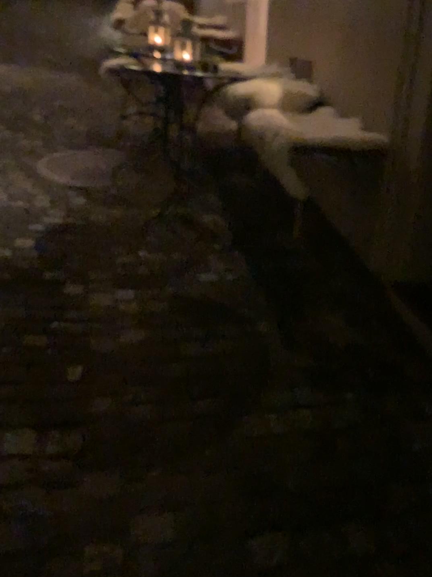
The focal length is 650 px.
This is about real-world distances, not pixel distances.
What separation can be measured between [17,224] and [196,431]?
5.55ft

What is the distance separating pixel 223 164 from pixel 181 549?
299 centimetres

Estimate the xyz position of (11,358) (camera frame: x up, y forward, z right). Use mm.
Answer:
(-227, 2148, -666)

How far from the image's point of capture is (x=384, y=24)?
8.46 ft

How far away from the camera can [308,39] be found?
12.5ft

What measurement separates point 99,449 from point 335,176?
6.30ft

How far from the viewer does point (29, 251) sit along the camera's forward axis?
2.89 metres

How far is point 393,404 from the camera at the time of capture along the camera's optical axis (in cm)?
198

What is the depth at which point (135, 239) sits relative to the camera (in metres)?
3.08

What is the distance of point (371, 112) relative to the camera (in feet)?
9.02

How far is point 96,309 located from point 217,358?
56cm

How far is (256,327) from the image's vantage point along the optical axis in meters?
2.38

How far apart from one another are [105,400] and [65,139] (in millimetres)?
2794

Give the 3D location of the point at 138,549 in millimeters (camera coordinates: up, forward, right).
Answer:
(-602, 1517, -178)

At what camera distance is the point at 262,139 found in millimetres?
2897

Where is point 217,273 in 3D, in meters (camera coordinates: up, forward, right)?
(0.06, 2.78, 0.01)

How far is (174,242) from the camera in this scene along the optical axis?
3.06 metres
